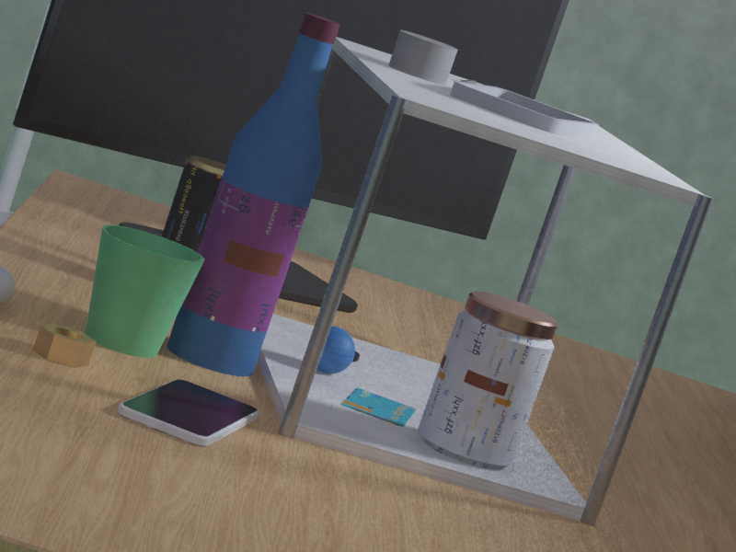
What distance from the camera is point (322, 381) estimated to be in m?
2.046

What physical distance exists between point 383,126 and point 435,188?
2.440 ft

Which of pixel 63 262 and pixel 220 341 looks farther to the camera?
pixel 63 262

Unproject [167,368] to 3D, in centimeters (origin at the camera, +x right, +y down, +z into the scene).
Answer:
(-16.1, 7.4, 195.1)

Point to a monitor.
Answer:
[238, 58]

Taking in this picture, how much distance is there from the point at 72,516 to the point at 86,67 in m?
0.905

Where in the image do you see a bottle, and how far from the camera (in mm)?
(257, 217), 1975 mm

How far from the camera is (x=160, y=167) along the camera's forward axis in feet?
16.100

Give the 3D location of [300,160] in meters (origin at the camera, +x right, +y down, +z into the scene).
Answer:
(-0.055, -0.094, 1.973)

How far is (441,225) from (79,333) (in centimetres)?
77.5

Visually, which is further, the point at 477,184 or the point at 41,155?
the point at 41,155

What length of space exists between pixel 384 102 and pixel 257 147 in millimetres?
541

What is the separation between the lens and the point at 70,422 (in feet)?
5.546

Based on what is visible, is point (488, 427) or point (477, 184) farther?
point (477, 184)

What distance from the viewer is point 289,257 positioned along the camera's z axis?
2.006 metres

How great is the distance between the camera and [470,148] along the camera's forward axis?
2.569 metres

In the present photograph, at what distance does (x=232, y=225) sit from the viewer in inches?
77.97

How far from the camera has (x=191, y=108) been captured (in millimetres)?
2383

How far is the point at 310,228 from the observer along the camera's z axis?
4960 millimetres
